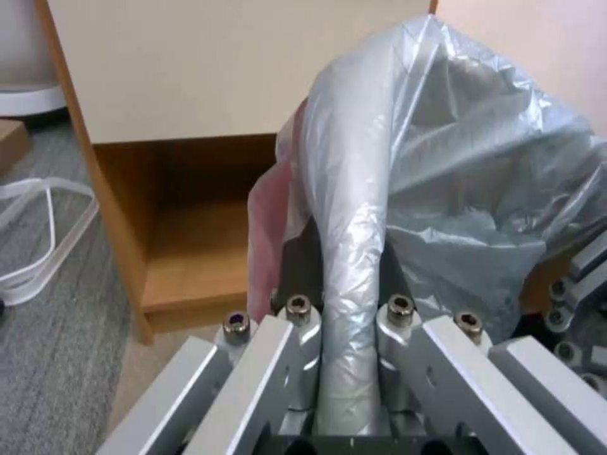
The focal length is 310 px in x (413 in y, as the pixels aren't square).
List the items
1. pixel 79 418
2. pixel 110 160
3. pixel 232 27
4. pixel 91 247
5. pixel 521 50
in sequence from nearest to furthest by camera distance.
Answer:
pixel 232 27, pixel 110 160, pixel 79 418, pixel 91 247, pixel 521 50

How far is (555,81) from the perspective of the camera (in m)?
0.81

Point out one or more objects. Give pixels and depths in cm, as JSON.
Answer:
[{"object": "bag", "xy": [442, 157], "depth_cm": 15.4}]

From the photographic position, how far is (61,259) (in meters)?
0.60

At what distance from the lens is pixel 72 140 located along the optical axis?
34.36 inches

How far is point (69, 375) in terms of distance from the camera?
0.47 meters

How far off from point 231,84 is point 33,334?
18.74 inches

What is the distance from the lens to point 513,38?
72.8cm

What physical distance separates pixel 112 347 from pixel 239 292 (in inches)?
8.67

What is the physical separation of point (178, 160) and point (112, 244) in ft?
1.04

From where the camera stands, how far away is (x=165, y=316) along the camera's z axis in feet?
1.65

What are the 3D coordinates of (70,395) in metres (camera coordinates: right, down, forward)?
(-0.344, 0.184, 0.454)

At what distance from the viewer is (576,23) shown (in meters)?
0.74

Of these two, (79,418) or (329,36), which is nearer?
(329,36)

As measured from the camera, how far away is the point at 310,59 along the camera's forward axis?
0.34 metres

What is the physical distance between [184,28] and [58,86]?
2.649 ft

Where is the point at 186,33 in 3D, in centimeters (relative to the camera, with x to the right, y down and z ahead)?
(-11.3, -14.2, 29.8)

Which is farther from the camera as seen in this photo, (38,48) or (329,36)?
(38,48)
